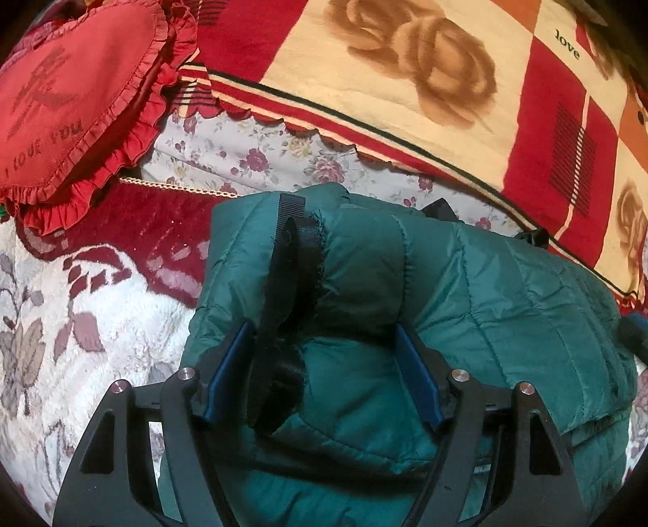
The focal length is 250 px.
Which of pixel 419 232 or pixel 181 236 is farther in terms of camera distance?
pixel 181 236

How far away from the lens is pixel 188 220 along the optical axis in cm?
22.3

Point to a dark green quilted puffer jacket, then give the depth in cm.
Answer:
(506, 292), 11.5 cm

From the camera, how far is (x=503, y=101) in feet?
0.581

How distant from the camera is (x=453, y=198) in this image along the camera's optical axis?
0.753ft

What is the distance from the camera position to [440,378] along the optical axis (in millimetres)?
70

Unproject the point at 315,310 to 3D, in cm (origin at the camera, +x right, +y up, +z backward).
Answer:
(-0.2, -1.9, -10.2)

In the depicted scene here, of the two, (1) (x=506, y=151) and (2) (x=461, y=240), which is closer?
(2) (x=461, y=240)

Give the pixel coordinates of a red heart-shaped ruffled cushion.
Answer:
[68,97]

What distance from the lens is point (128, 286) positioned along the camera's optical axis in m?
0.163

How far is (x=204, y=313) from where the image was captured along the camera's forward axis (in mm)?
111

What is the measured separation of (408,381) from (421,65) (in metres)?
0.275

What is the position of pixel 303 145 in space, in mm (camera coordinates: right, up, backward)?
(-17, 115, -221)

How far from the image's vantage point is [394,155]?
0.212 meters

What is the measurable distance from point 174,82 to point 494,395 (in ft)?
1.179

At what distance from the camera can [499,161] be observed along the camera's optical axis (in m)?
0.200

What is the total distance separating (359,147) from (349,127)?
0.022 metres

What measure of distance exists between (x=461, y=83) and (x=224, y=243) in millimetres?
274

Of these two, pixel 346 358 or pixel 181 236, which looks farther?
pixel 181 236
